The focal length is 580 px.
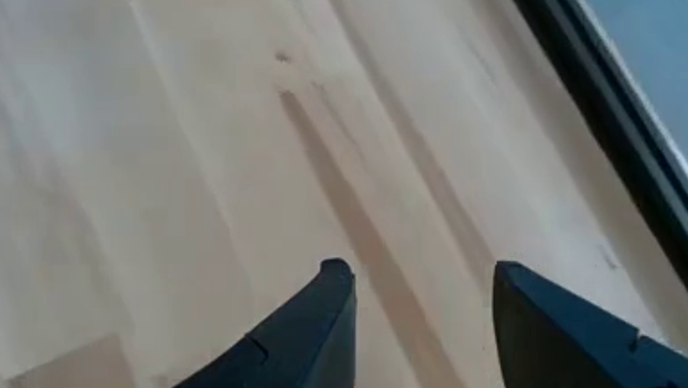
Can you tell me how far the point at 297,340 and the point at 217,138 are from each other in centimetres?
18.8

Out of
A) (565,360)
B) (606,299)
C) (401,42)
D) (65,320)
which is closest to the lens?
(565,360)

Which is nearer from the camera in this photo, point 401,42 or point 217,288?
point 217,288

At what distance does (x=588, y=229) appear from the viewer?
0.270 m

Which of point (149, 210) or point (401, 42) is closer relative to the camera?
point (149, 210)

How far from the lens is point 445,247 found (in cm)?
25.4

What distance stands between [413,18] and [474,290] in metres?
0.137

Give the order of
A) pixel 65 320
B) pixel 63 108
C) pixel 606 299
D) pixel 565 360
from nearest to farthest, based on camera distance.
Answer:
pixel 565 360 → pixel 65 320 → pixel 63 108 → pixel 606 299

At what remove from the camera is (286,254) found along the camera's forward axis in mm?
239

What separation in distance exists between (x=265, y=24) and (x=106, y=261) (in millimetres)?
126

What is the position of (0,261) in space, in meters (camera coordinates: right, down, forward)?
(-0.125, 0.025, 0.219)

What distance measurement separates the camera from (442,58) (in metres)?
0.283

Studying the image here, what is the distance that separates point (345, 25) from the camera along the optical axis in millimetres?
278

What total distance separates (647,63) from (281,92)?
148.7 centimetres

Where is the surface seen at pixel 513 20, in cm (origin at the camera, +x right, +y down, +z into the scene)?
(9.0, -9.2, 29.9)

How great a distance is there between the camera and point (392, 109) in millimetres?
269

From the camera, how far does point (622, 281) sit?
0.869 ft

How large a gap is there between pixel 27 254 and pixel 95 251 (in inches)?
0.92

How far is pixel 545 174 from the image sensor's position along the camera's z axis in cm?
27.5

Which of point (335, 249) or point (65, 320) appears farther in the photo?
point (335, 249)

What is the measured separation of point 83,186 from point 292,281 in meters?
0.090

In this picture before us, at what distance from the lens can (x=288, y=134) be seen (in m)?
0.256

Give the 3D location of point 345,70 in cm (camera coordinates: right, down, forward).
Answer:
(0.1, -5.8, 27.1)
